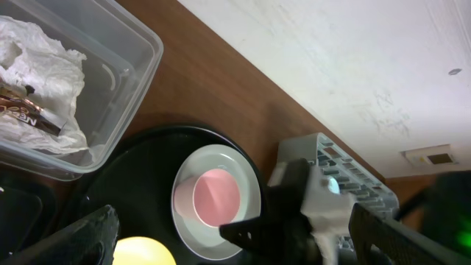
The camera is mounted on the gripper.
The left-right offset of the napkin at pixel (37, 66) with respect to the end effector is 0.213 m to the left.
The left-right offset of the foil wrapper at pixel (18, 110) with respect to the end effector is 0.228 m to the left.
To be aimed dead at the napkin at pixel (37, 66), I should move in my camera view up.
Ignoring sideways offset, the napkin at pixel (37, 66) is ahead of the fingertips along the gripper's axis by 0.188 m.
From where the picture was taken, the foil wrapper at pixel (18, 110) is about 0.248 m away.
